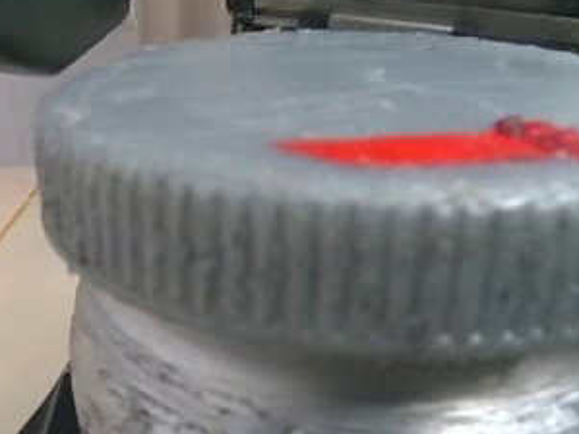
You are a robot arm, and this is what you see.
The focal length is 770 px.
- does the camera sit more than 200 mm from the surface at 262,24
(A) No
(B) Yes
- A
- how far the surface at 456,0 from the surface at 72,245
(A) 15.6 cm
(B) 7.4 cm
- B
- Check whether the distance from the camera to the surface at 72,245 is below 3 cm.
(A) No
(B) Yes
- A
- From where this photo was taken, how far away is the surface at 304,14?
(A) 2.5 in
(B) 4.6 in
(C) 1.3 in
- B
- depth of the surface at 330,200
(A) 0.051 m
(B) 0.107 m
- A
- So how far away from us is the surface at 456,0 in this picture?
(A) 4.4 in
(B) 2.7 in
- A
